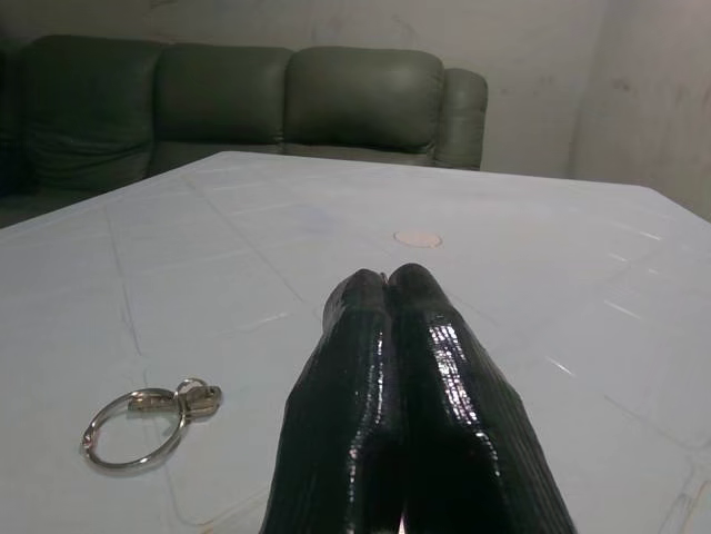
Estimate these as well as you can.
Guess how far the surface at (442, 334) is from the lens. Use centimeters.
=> 7.0
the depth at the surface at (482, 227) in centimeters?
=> 52.3
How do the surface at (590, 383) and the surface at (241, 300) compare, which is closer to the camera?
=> surface at (590, 383)
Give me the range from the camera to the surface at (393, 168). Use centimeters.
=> 80.0
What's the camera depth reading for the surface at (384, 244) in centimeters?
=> 45.3
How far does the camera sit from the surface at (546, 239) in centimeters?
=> 49.6
